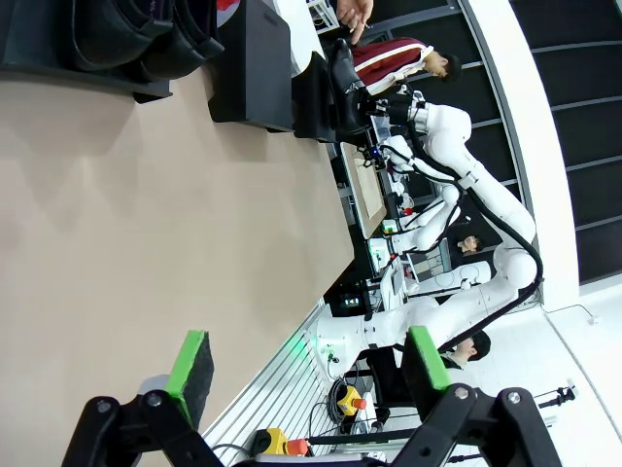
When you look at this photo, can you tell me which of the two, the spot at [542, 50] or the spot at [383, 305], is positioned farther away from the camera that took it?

The spot at [542, 50].

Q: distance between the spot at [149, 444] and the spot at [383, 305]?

2.29 m.

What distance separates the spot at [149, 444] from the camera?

0.09 m.

